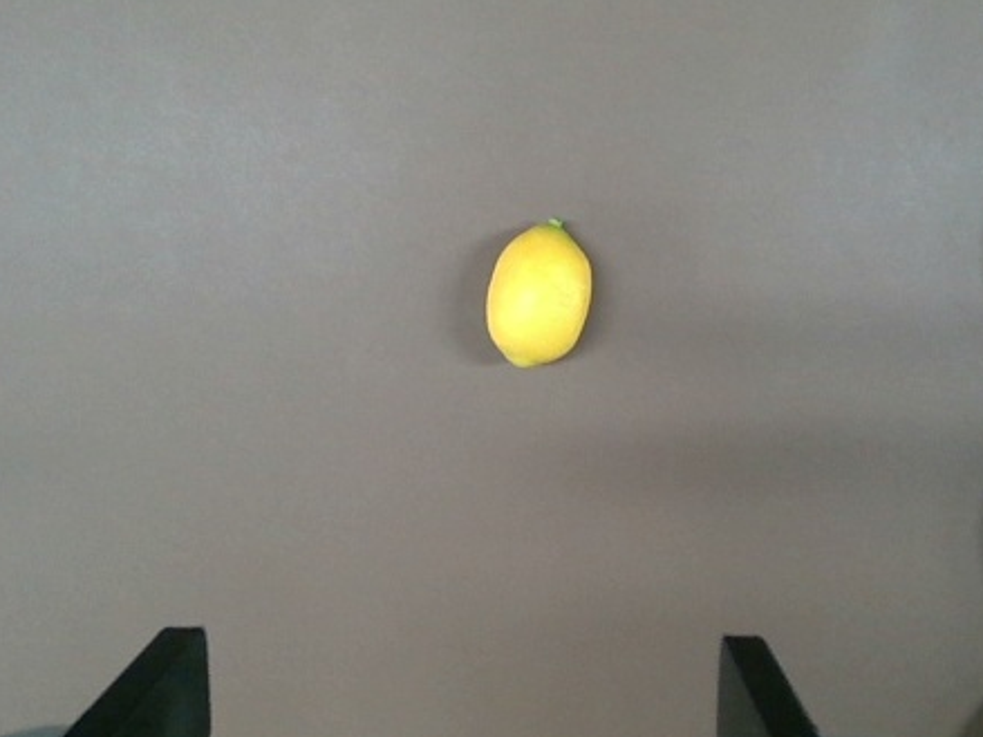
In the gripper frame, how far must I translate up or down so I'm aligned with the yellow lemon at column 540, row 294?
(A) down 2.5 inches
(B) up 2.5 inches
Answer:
(B) up 2.5 inches
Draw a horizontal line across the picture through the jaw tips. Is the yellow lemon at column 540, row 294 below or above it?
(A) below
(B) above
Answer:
(B) above
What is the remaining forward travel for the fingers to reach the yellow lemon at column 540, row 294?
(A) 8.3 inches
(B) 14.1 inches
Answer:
(B) 14.1 inches
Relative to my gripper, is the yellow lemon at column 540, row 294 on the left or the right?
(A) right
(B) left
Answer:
(A) right
